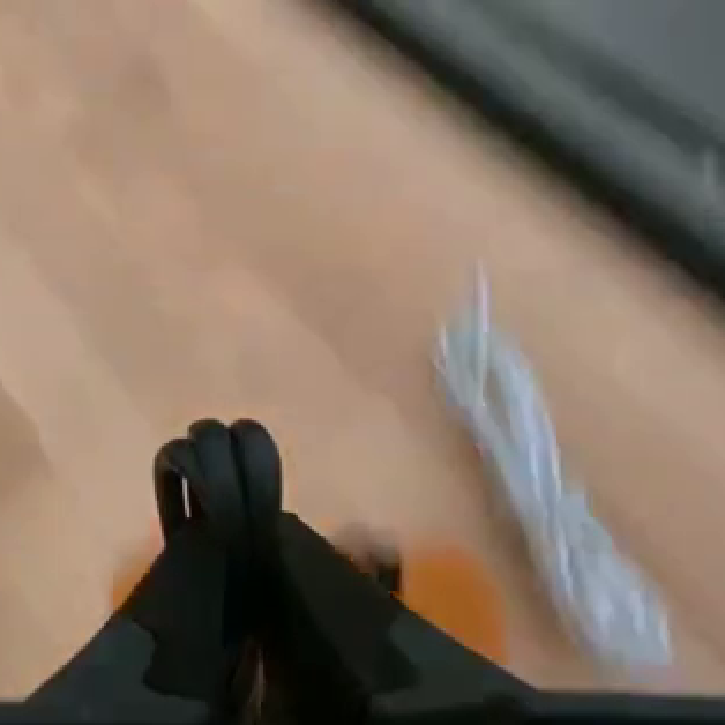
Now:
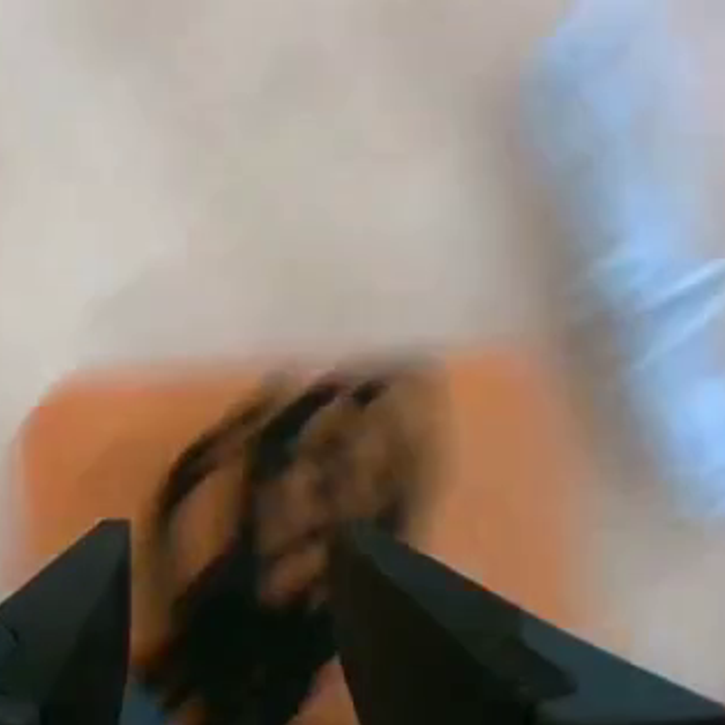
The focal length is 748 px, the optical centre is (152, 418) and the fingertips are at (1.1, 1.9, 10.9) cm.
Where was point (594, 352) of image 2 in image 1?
[523, 559]
